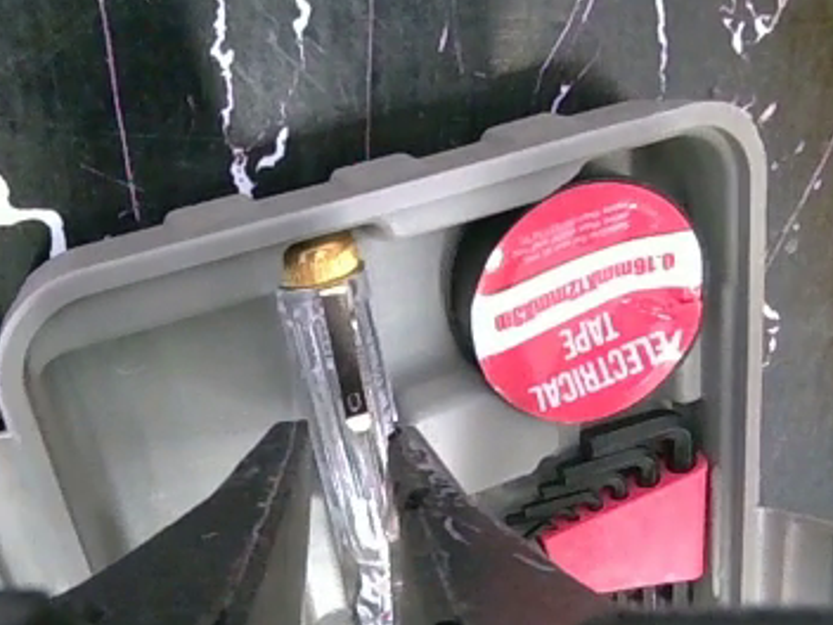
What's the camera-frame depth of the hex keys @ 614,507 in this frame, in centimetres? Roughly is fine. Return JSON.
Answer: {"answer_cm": 17}
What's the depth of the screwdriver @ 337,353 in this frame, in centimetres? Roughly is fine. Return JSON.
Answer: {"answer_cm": 15}
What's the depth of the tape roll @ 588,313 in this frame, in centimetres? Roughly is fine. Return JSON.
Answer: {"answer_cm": 15}
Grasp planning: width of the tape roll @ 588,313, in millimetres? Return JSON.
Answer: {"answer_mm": 41}
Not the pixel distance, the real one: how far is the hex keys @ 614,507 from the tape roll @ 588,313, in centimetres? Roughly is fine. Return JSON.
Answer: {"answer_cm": 4}
